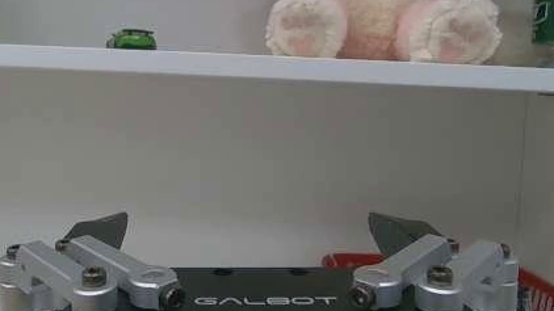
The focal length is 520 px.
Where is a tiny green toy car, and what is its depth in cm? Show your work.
Position in the image: (131, 40)
Opposite edges: (108, 39), (155, 39)
Span in pixels = 155 - 108 = 47 px
Actual span: about 4.5 cm
Distance = focal length * actual span / span in pixels = 520 * 4.5 / 47 = 49.8 cm
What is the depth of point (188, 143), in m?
0.657
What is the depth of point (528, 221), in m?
0.618
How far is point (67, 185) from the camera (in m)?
0.665
